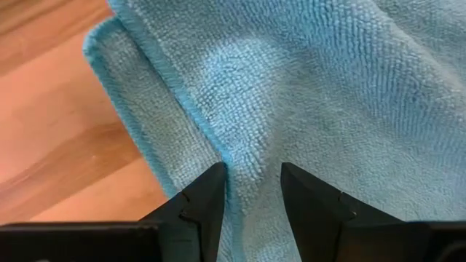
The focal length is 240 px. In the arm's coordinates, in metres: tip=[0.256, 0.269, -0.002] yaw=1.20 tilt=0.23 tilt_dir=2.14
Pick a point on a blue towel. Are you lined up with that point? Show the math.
Blue towel: pixel (256, 84)
Where the gripper would land: (256, 174)
Offset right in the image ~ 0.000 m
Offset up in the image ~ 0.041 m
Image right, in the arm's axes = (cos(yaw), sin(yaw)) = (cos(1.20), sin(1.20)) = (0.362, 0.932)
Image up, in the arm's axes = (-sin(yaw), cos(yaw)) = (-0.932, 0.362)
Move = offset right * image right + offset up * image up = 0.000 * (0.362, 0.932) + 0.041 * (-0.932, 0.362) = (-0.038, 0.015) m
Target = tip + move = (0.256, 0.269) + (-0.038, 0.015) = (0.218, 0.284) m
Length of the move = sqrt((-0.038)**2 + 0.015**2) = 0.041 m
Lined up (within 0.02 m)? 0.041 >= 0.02, so no
